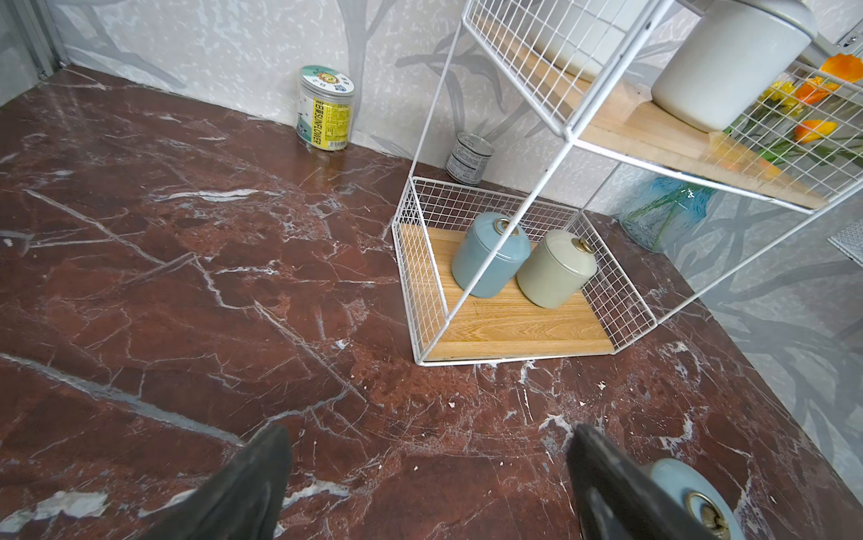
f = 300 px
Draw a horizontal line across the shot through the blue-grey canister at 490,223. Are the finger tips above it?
No.

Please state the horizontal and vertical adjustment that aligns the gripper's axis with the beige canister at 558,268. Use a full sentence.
The sideways and vertical offset from the gripper's axis to the beige canister at 558,268 is 160mm right and 81mm down.

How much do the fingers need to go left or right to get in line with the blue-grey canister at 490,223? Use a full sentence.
The side-to-side move that centers the gripper on the blue-grey canister at 490,223 is 70mm right.

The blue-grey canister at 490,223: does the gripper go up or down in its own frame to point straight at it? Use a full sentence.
In the end effector's frame, pointing straight at the blue-grey canister at 490,223 requires the gripper to move down.

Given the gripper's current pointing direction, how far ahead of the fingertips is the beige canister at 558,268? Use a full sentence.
Along where the gripper points, the separation between its tips and the beige canister at 558,268 is 271mm.

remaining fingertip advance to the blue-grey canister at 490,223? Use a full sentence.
The fingertips would come level with the blue-grey canister at 490,223 after a forward move of 270mm.

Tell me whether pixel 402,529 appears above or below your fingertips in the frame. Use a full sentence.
Pixel 402,529 appears below the fingertips in the frame.

